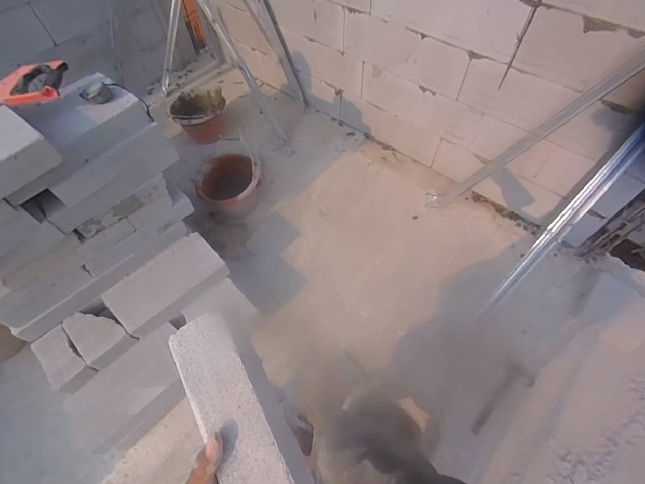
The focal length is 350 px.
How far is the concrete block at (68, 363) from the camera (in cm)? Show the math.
Edges: (40, 337), (79, 389)
Physical size ≈ 20.5 cm
Apparent size = √((79 - 40)² + (389 - 337)²) = 65 px
Depth = focal length · physical size / apparent size = 350 · 20.5 / 65 = 110.4 cm
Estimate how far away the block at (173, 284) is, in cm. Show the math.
Edges: (118, 320), (215, 252)
Physical size ≈ 42.6 cm
Apparent size = √((215 - 118)² + (320 - 252)²) = 118 px
Depth = focal length · physical size / apparent size = 350 · 42.6 / 118 = 126.4 cm
